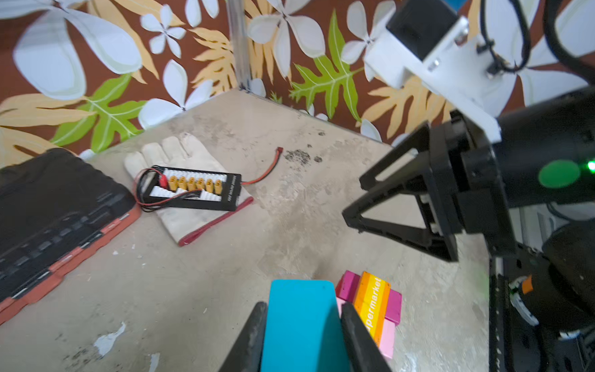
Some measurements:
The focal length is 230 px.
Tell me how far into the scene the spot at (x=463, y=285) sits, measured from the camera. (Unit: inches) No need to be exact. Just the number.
12
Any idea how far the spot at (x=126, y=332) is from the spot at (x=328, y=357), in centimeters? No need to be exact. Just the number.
29
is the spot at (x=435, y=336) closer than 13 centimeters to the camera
No.
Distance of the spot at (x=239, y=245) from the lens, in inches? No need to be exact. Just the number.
13
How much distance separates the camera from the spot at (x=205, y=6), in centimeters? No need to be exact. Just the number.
57
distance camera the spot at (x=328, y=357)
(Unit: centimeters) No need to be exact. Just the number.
7
